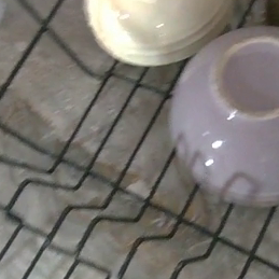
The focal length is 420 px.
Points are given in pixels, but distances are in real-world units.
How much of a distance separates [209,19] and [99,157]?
132mm

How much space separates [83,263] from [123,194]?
0.186 feet

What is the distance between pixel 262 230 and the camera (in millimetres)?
273

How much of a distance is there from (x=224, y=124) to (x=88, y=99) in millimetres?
159

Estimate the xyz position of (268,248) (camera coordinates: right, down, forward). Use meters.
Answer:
(0.087, 0.073, 0.276)

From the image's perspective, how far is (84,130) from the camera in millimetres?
342

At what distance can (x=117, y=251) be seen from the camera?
0.30 m

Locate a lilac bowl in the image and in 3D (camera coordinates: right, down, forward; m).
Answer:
[261,115], at (0.063, -0.012, 0.212)

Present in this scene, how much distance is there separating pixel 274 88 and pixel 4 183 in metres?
0.23

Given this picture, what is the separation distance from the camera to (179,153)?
0.26m

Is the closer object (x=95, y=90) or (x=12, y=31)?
(x=95, y=90)

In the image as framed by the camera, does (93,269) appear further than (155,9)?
Yes

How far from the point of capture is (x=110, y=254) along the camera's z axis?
0.30 meters

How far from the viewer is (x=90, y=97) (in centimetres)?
35.2

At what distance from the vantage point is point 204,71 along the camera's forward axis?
0.778ft

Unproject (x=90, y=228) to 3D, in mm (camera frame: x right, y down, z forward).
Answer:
(-35, 65, 309)

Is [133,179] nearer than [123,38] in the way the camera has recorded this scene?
No

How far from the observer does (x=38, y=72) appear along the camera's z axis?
1.225 feet
